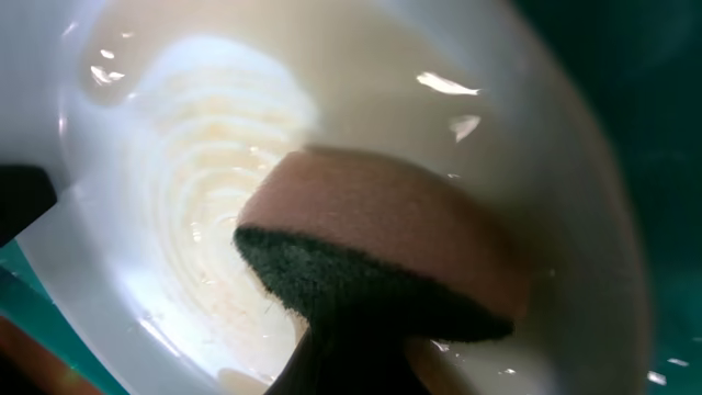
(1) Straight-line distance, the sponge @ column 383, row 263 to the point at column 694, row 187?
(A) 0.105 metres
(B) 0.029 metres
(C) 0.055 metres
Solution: C
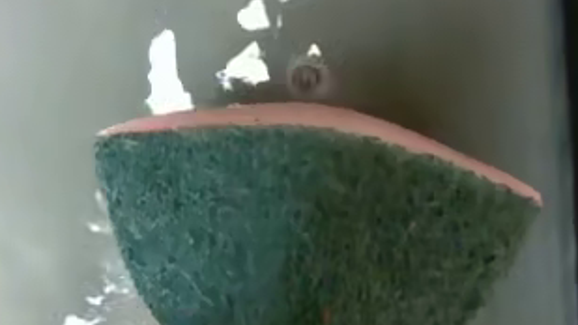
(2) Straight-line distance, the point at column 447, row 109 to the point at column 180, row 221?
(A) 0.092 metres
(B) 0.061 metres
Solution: B
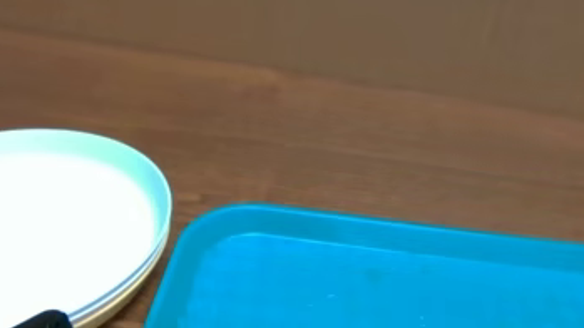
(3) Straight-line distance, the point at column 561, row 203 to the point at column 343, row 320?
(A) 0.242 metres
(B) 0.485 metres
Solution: A
